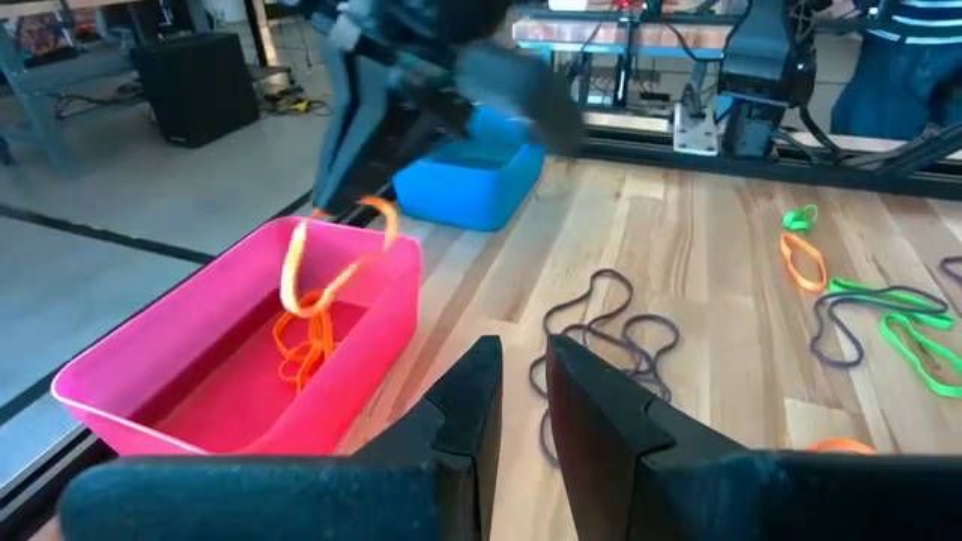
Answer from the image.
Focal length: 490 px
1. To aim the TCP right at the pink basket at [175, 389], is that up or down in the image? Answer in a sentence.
The answer is down.
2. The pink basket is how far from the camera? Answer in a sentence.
The depth is 0.300 meters.
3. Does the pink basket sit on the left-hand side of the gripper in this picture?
Yes.
